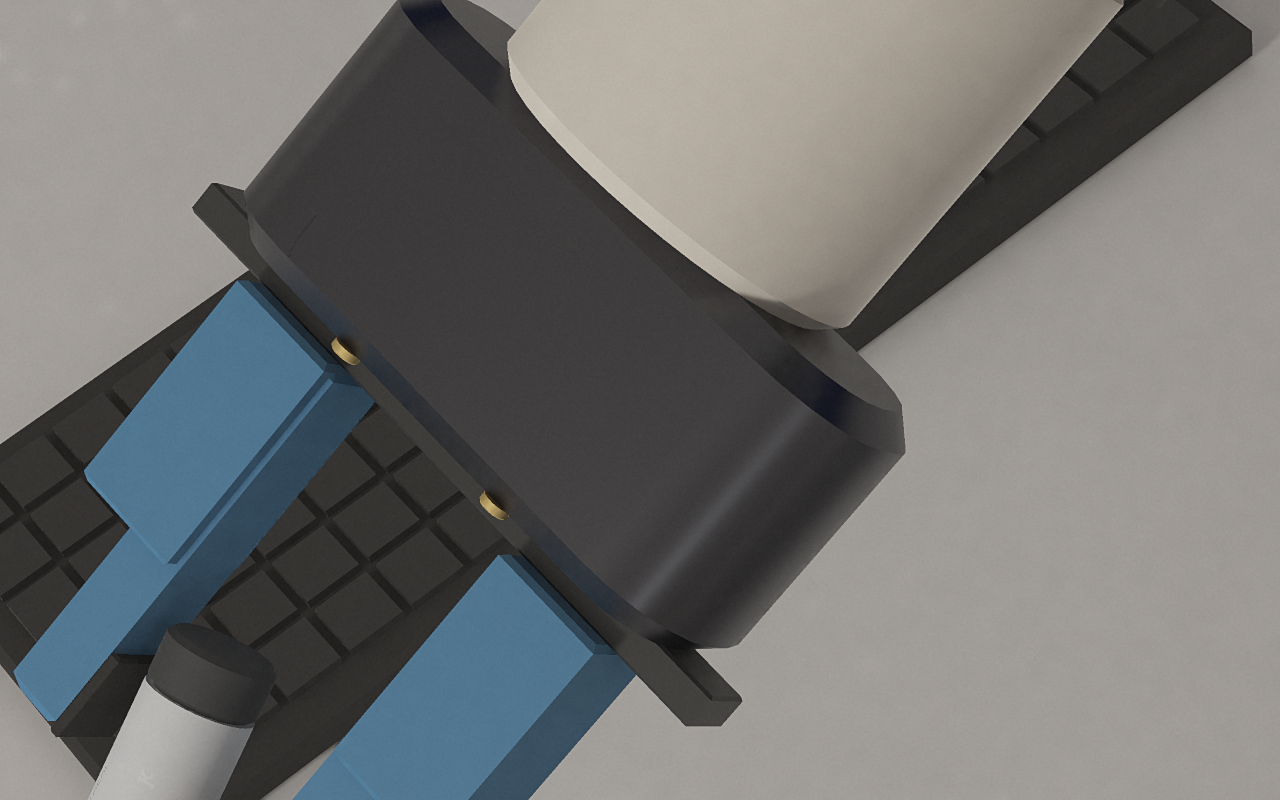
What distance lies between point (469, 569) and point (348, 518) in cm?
3.5

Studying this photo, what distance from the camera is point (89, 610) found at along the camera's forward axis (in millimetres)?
537

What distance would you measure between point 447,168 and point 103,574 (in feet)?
0.290

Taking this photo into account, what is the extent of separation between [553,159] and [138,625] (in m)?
0.102

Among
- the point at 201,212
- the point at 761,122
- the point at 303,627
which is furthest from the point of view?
the point at 303,627

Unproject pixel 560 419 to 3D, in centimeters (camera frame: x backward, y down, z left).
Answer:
(-49.2, 0.3, 1.1)

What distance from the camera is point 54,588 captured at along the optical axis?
87.4 centimetres

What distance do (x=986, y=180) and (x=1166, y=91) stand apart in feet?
0.180

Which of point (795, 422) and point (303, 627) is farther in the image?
point (303, 627)

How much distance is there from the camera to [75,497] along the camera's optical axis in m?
0.889

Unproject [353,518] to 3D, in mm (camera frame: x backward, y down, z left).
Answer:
(-871, 30, 72)

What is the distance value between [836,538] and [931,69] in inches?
15.66

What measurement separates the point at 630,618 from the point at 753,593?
0.018m

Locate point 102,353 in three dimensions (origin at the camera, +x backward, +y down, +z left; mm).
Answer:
(-937, -13, 145)

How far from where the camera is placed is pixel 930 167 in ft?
1.595

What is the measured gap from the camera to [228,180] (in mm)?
966

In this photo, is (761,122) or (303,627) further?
(303,627)

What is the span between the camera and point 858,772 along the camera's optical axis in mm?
826

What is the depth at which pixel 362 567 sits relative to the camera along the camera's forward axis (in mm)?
866

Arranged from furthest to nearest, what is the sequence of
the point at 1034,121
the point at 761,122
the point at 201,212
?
the point at 1034,121
the point at 201,212
the point at 761,122

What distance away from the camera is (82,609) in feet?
1.763

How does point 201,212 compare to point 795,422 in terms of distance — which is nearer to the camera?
point 795,422

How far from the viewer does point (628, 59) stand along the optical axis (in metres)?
0.480
